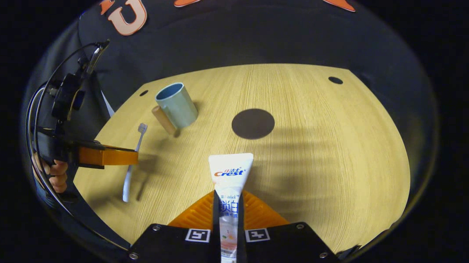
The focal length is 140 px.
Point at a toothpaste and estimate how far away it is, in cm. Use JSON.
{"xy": [229, 181], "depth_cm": 13.2}
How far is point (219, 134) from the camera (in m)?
0.323
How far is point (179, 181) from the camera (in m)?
0.264
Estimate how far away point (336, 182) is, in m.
0.178
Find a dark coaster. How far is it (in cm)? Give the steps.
Location: (253, 123)
Opposite edges: (231, 124), (274, 124)
Span in pixels = 274 − 231 = 43 px
True span ≈ 10.1 cm
Distance = focal length × true span / span in pixels = 140 × 10.1 / 43 = 32.9 cm
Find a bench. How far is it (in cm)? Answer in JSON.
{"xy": [338, 156], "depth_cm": 20.8}
